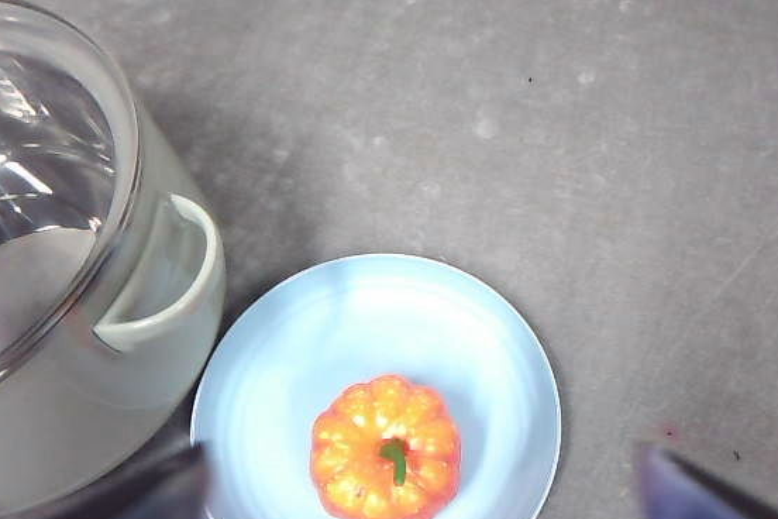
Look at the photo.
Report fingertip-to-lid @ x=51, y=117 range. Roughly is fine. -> 333 mm
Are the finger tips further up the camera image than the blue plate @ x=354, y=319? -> no
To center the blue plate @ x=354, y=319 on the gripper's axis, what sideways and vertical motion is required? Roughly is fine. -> 44 mm to the left; 61 mm down
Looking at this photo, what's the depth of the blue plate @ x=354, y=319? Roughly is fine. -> 393 mm
